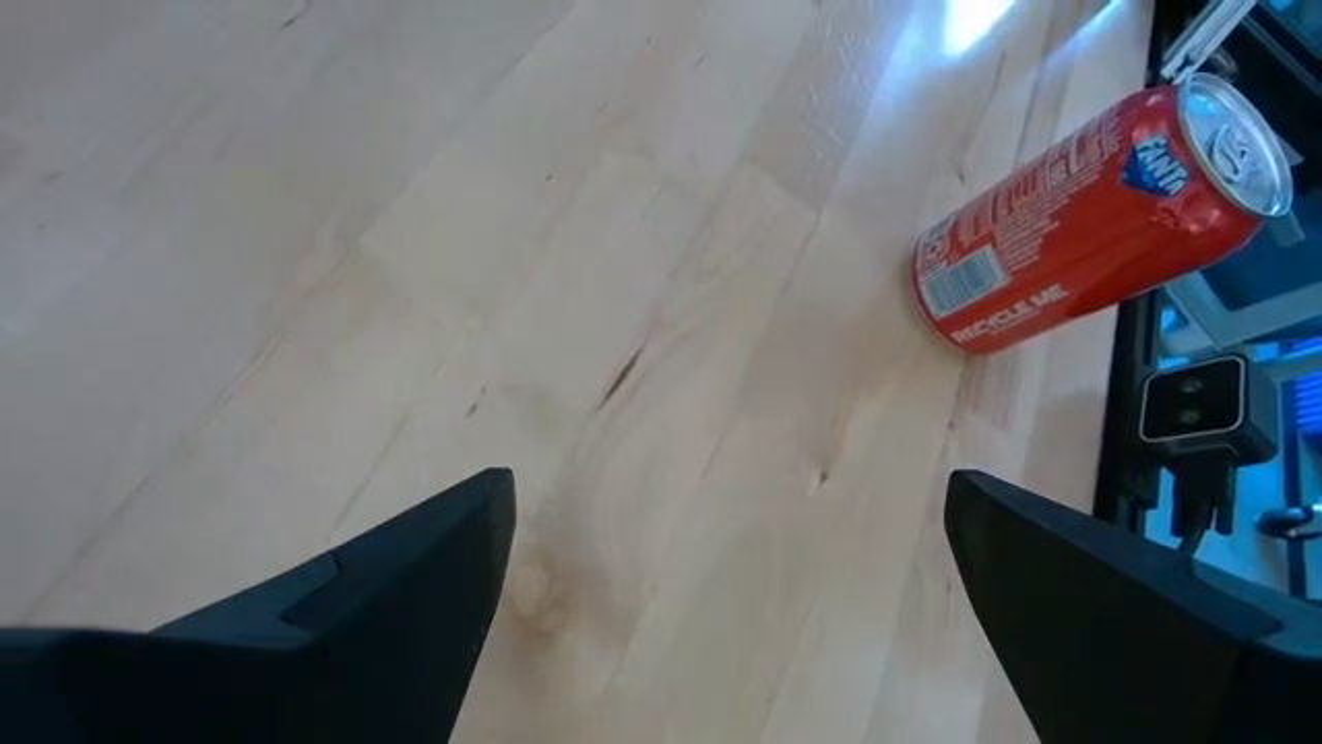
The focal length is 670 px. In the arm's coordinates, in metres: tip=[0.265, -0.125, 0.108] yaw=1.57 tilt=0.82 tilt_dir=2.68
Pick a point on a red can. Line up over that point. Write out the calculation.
Red can: at (1149, 195)
Spot straight below the gripper: (540, 561)
Gap right in the picture ~ 0.161 m
Gap up in the picture ~ 0.110 m
Picture right, in the arm's axes = (cos(yaw), sin(yaw)) = (cos(1.57), sin(1.57)) = (0.001, 1.000)
Picture up, in the arm's axes = (-sin(yaw), cos(yaw)) = (-1.000, 0.001)
Move = gap right * picture right + gap up * picture up = 0.161 * (0.001, 1.000) + 0.110 * (-1.000, 0.001) = (-0.110, 0.161) m
New position = tip + move = (0.265, -0.125) + (-0.110, 0.161) = (0.155, 0.036) m
Distance to move = sqrt((-0.110)**2 + 0.161**2) = 0.195 m
Already lined up (within 0.02 m)? 0.195 >= 0.02, so no
